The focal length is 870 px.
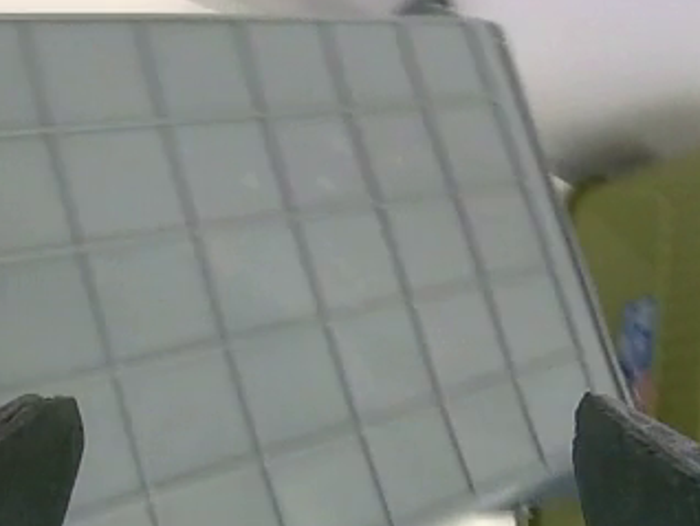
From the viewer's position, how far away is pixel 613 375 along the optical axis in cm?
48.2

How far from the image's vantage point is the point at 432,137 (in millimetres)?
463

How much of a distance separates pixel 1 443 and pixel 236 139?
0.29 m

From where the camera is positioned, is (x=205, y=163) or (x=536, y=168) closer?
(x=205, y=163)

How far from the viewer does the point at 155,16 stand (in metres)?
0.39

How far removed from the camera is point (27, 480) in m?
0.12

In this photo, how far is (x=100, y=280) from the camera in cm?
33.7

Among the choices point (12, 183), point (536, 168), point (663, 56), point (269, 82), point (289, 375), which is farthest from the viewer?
point (663, 56)

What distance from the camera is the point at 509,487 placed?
42.0cm

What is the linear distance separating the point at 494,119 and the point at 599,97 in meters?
0.23

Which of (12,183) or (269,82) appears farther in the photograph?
(269,82)

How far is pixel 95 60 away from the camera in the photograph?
36.6cm

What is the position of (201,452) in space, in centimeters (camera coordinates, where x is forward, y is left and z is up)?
(33.8, 5.9, -7.5)

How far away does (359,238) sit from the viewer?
0.42 m

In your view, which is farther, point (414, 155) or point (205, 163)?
point (414, 155)

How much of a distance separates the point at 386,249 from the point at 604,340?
0.15 metres

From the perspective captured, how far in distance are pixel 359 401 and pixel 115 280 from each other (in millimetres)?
122

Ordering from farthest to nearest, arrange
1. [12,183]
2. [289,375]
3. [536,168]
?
1. [536,168]
2. [289,375]
3. [12,183]

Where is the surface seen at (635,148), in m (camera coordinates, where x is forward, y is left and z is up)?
(0.739, -0.239, 0.096)

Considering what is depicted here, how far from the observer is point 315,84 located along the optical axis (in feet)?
1.41

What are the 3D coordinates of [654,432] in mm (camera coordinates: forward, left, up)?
(119, -42, -23)

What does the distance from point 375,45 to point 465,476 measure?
0.739ft

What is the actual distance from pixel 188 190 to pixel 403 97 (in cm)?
14.2
